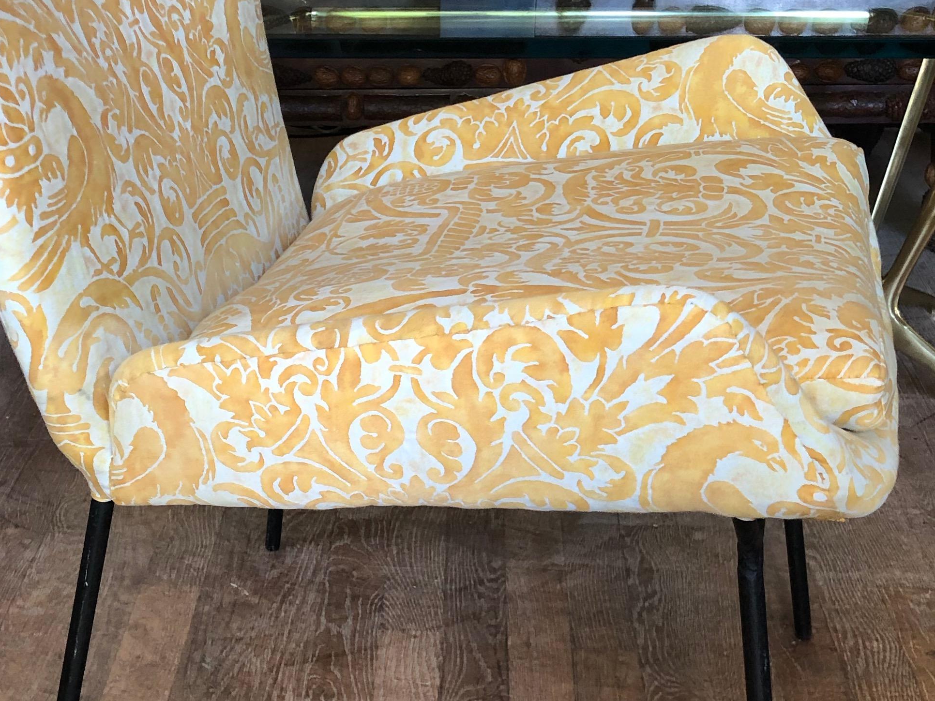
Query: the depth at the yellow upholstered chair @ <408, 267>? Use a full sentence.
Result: The z-distance from the camera to the yellow upholstered chair @ <408, 267> is 1.58 m.
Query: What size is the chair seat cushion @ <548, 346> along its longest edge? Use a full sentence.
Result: In the real world, the longest dimension of the chair seat cushion @ <548, 346> is about 0.51 m.
